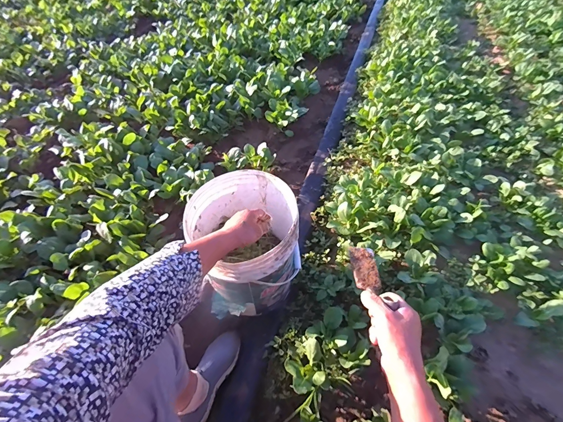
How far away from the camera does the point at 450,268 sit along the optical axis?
0.98 meters

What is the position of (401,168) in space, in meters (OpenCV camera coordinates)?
(0.501, -0.180, 1.235)

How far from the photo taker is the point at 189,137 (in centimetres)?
142.3

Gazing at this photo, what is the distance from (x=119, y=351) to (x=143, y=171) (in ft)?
3.21

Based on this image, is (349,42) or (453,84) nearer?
(453,84)

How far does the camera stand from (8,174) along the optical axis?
1.20 m

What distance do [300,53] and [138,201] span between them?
145.8 cm

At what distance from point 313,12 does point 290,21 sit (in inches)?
12.90

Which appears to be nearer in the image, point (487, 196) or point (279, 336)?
point (279, 336)

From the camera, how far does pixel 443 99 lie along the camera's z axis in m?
1.58

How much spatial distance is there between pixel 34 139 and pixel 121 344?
1494 mm

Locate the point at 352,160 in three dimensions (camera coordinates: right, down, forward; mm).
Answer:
(333, -240, 1382)

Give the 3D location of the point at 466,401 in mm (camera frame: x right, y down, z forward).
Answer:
(474, 488, 757)

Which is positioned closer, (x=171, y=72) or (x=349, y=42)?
(x=171, y=72)

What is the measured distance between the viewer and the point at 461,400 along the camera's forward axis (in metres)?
0.76

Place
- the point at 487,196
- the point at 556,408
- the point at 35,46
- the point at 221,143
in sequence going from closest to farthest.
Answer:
the point at 556,408, the point at 487,196, the point at 221,143, the point at 35,46

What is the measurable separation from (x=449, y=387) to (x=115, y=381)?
2.520 ft

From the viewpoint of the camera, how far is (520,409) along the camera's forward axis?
0.76 metres

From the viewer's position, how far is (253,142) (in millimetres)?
1484

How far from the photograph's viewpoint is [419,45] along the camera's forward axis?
1.99 m

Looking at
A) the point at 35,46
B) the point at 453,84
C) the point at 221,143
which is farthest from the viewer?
the point at 35,46

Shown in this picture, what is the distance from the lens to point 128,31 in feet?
7.28

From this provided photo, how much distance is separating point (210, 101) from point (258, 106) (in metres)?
0.25
